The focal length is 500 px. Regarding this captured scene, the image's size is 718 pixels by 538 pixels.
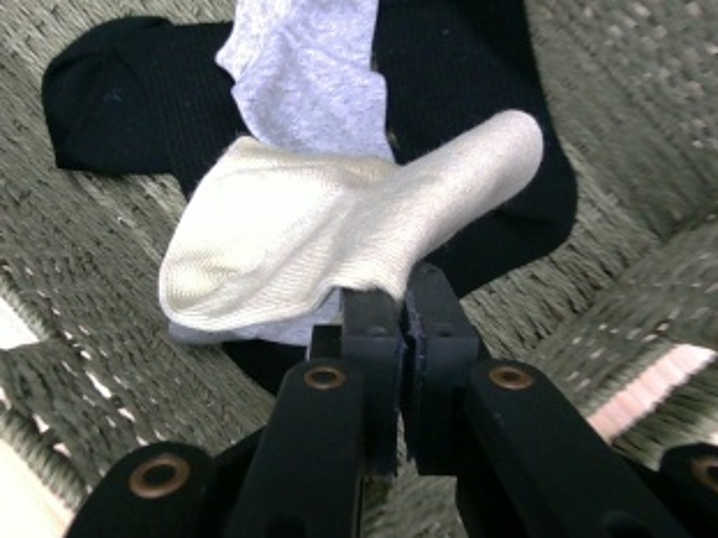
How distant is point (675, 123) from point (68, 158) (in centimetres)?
28.0

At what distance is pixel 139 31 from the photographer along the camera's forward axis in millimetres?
231

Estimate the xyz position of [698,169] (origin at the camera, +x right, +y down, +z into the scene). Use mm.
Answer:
(158, -46, 237)

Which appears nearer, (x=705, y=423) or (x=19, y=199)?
(x=705, y=423)

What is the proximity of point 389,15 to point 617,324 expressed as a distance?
169mm

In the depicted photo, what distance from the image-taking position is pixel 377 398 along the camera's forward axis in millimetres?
82

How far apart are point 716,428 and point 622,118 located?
15.7 cm

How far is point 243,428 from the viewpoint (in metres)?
0.251

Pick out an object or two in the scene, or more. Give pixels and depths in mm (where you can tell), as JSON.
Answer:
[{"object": "black sock", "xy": [121, 95], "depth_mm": 234}, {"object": "cream sock", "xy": [317, 238]}]

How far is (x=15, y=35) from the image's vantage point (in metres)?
0.243

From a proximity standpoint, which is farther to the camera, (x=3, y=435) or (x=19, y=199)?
(x=19, y=199)

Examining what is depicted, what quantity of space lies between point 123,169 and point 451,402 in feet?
0.693

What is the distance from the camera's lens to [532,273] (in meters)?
0.244

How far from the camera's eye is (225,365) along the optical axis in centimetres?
24.9

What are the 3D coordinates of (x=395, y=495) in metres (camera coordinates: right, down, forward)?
(0.017, 0.104, 0.230)

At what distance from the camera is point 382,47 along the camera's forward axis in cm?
23.2

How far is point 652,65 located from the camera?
0.216 m
